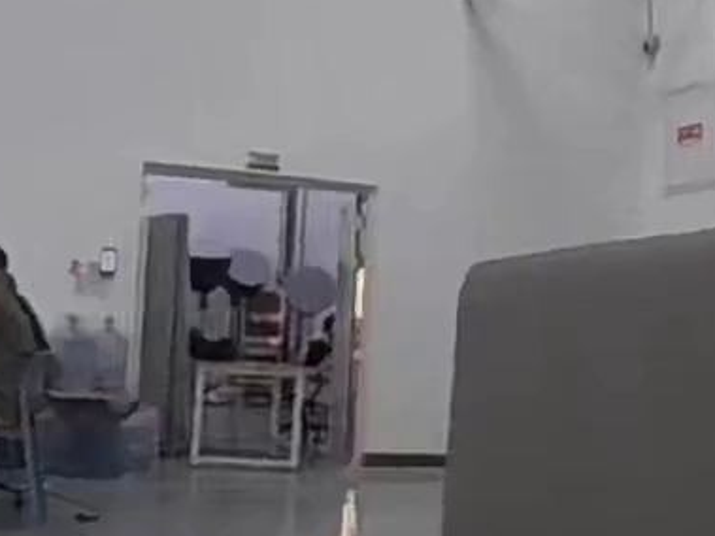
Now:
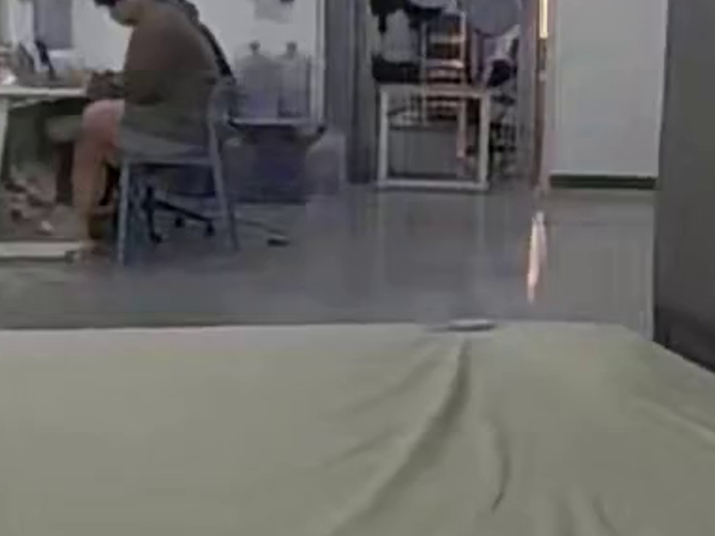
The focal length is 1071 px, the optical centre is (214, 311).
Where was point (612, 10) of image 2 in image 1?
[427, 290]
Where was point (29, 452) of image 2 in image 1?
out of view
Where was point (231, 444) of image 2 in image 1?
out of view
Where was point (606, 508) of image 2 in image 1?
out of view
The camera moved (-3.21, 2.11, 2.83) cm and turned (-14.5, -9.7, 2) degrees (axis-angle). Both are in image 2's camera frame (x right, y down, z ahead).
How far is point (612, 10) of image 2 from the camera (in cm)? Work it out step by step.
In image 1: (427, 290)
Lens distortion: too large to triangulate
Depth ≈ 720.9 cm
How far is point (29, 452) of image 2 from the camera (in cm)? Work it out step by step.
In image 1: out of view, so can't triangulate
Depth ≈ 96.2 cm
